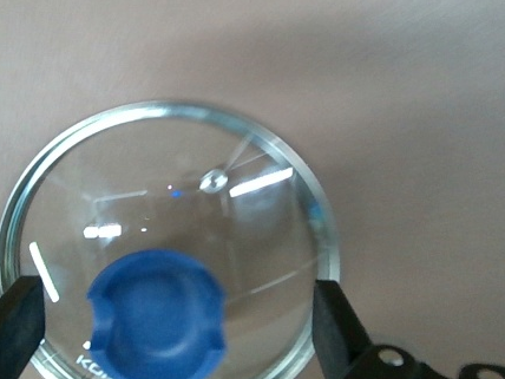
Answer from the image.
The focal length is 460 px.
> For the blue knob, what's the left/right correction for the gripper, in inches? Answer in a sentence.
That's 0.4 inches left.
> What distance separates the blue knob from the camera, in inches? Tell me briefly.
Approximately 7.1 inches.
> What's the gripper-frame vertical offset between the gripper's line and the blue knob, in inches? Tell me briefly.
0.5 inches down.
